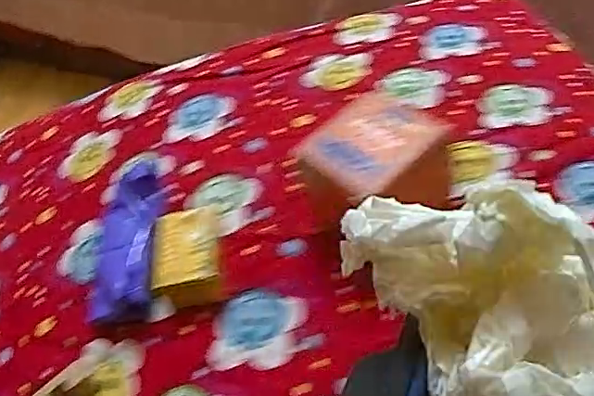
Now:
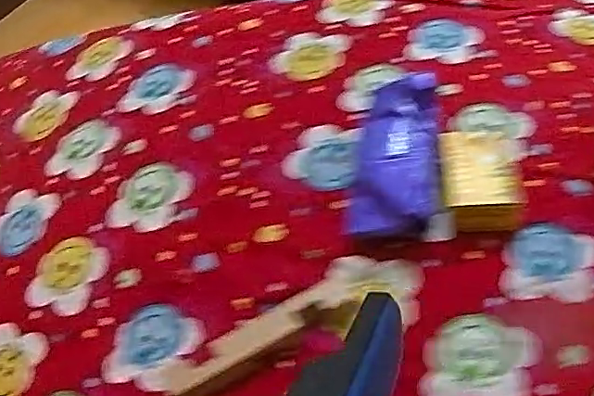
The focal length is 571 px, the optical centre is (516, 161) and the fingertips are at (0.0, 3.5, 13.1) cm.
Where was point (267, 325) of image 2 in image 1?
out of view
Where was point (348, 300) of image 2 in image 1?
[84, 381]
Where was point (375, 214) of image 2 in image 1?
[103, 303]
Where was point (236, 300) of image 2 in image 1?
[21, 387]
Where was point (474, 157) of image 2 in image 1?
[183, 236]
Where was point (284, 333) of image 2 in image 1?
out of view
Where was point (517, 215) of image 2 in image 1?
[220, 287]
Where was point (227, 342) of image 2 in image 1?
out of view
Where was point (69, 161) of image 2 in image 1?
out of view
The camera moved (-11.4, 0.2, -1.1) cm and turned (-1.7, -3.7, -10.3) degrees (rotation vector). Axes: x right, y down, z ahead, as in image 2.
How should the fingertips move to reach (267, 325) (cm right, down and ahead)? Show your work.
In image 1: out of view, so can't triangulate
Estimated depth ≈ 17.6 cm
Right of the camera ≈ -8.5 cm
Down from the camera ≈ 5.6 cm
From the fingertips = (right, down, depth) − fingertips = (-8.5, 5.6, 17.6) − (0.0, 3.5, 13.1) = (-8.5, 2.1, 4.5) cm
Between the fingers? no
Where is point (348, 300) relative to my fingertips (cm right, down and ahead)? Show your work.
In image 1: (84, 381)
Lens distortion: too large to triangulate
Estimated depth ≈ 19.6 cm
Right of the camera ≈ -6.1 cm
Down from the camera ≈ 5.0 cm
From the fingertips = (right, down, depth) − fingertips = (-6.1, 5.0, 19.6) − (0.0, 3.5, 13.1) = (-6.1, 1.5, 6.5) cm
Between the fingers? no
